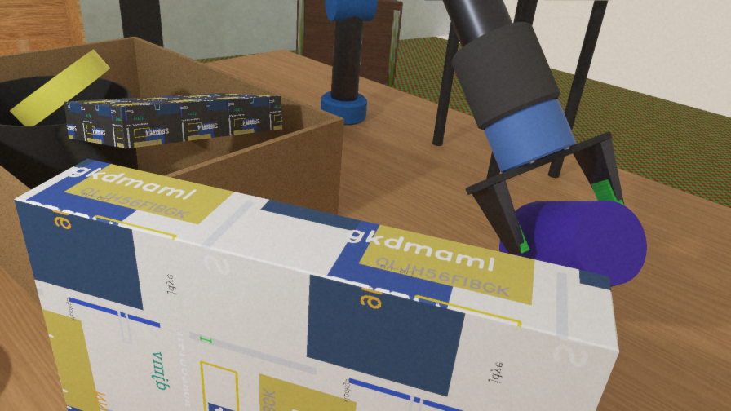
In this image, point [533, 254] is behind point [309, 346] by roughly 6.6 inches.
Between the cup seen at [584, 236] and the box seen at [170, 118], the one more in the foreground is the cup.
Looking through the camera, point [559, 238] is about 16.6 inches away.
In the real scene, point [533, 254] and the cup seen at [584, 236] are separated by 1.8 inches, point to point.
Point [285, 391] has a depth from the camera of 11.7 inches.
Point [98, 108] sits 19.1 inches from the camera.
